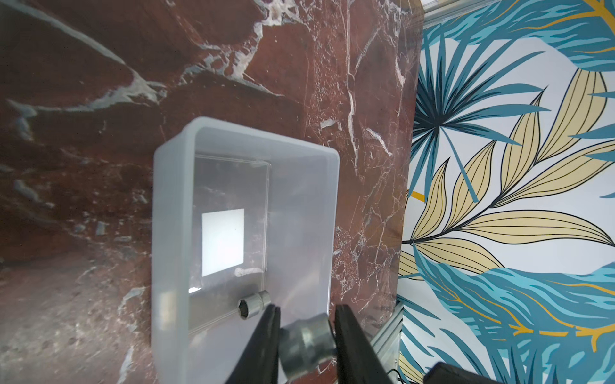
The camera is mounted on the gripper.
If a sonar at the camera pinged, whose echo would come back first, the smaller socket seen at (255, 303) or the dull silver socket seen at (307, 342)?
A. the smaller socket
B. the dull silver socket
B. the dull silver socket

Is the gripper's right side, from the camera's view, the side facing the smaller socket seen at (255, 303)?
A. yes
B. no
B. no

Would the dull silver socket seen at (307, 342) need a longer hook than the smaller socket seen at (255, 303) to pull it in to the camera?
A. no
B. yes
A. no

